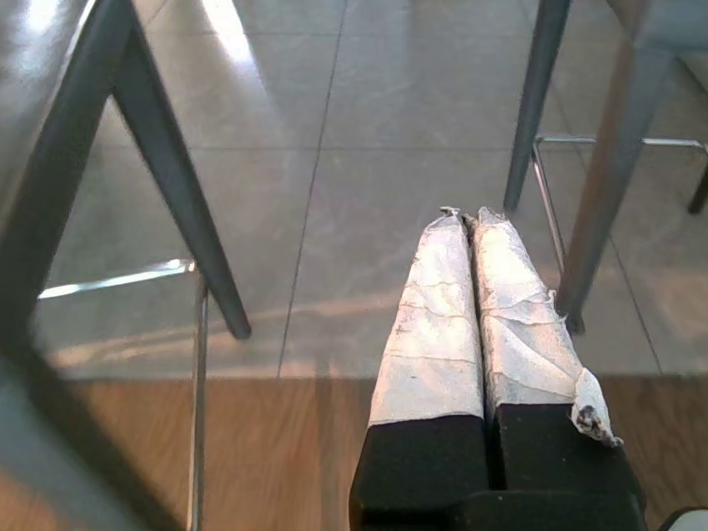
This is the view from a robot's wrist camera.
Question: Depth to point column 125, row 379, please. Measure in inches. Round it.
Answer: about 34 inches

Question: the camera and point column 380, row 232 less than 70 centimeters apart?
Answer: no

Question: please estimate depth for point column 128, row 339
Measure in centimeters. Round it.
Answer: about 92 centimeters

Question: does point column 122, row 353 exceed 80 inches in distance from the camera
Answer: no

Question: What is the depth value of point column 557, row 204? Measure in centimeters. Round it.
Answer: about 108 centimeters

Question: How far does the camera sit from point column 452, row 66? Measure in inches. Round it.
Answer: about 59 inches

